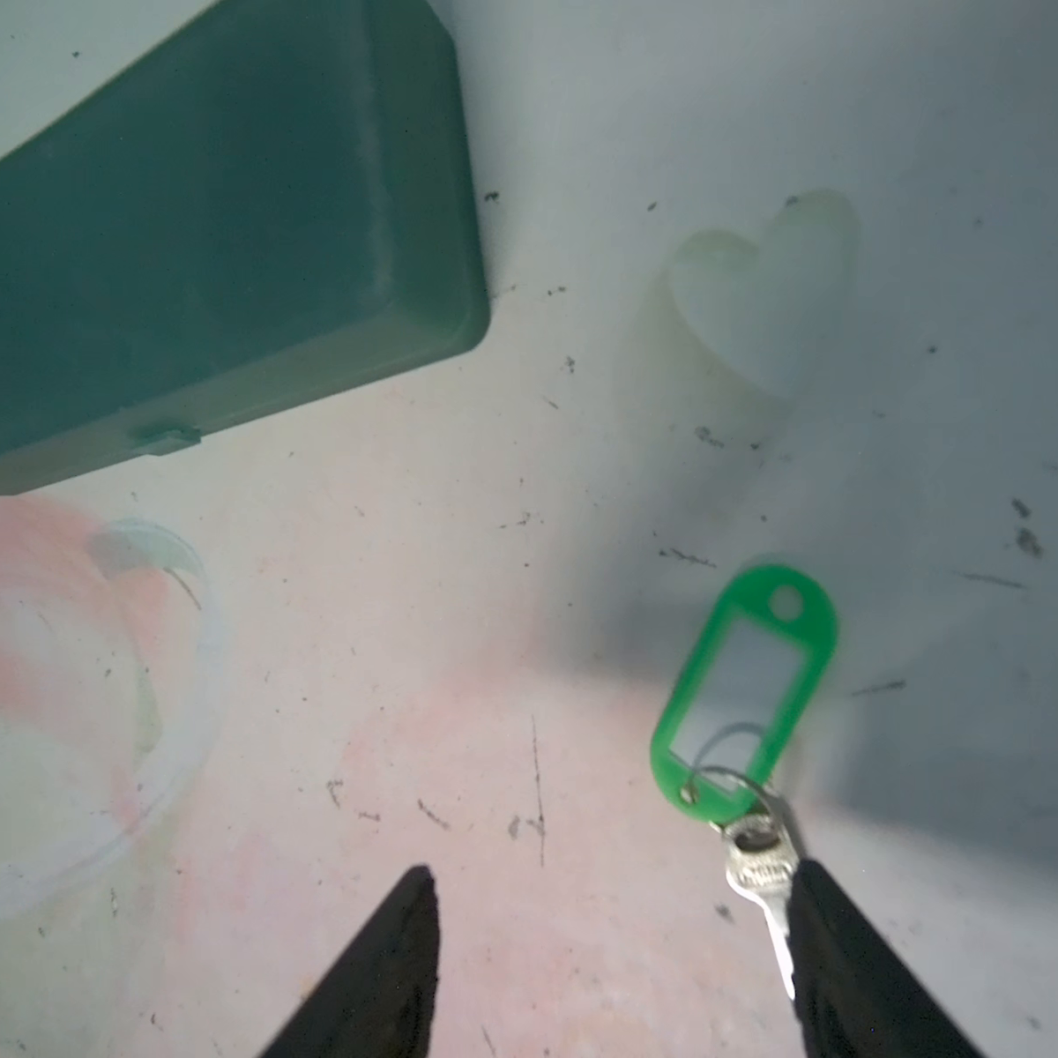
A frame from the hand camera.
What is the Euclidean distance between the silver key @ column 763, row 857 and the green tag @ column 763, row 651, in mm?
37 mm

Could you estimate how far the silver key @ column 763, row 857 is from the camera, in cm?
11.6 cm

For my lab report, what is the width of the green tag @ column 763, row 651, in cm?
2.3 cm

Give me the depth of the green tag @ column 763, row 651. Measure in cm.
11.5 cm

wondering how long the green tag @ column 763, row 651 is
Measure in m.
0.051 m

